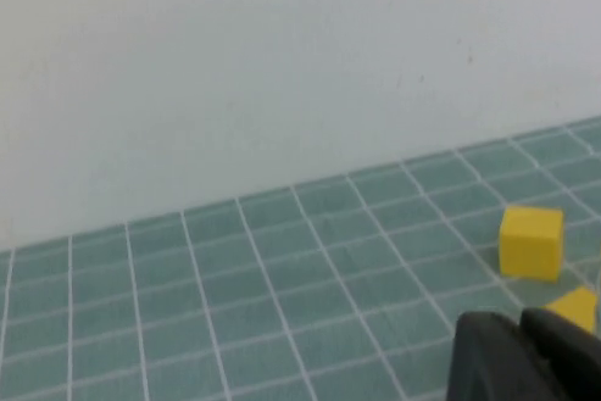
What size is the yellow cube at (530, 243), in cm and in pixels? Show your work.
True size ≈ 5.0 cm
Endpoints: (528, 276), (534, 207)
Size in pixels = √((534 − 528)² + (276 − 207)²) = 69 px
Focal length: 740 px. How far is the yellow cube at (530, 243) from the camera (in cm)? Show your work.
Distance = focal length × true size / size in pixels = 740 × 5.0 / 69 = 53.6 cm
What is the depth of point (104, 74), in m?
0.627
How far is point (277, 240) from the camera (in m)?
0.632
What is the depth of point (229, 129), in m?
0.676
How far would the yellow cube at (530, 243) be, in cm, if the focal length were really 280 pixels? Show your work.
Distance = focal length × true size / size in pixels = 280 × 5.0 / 69 = 20.3 cm
